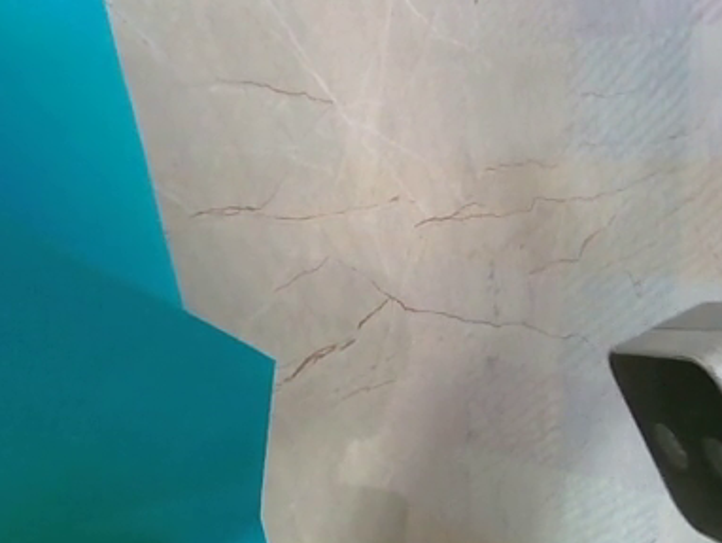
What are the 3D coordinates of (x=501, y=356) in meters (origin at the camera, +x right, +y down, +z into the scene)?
(0.032, 0.020, 0.172)

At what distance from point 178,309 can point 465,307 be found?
0.08 metres

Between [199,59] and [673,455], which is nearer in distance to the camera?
[199,59]

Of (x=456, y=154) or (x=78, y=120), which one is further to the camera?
(x=456, y=154)

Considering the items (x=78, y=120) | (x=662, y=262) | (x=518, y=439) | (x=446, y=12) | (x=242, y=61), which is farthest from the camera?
(x=662, y=262)

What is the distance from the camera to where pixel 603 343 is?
228 millimetres

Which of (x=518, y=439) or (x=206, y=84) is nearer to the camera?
(x=206, y=84)

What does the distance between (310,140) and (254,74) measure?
15 millimetres

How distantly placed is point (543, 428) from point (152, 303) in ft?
0.44

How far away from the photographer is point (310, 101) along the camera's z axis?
11.3cm

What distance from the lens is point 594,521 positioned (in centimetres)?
23.7

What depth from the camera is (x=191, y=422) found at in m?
0.10

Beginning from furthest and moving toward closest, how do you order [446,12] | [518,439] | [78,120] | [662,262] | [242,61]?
[662,262]
[518,439]
[446,12]
[242,61]
[78,120]

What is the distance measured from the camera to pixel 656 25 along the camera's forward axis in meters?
0.24

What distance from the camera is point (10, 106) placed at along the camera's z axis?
0.07 metres

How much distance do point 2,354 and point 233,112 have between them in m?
0.04

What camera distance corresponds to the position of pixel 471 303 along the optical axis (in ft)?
0.52

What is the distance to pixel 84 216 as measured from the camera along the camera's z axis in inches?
3.22

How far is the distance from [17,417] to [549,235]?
141 millimetres

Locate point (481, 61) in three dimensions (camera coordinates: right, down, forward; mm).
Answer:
(24, -41, 153)

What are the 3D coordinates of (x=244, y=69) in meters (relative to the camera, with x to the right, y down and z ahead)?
(-0.016, -0.027, 0.101)

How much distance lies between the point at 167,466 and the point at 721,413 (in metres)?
0.09

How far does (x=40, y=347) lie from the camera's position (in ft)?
0.25
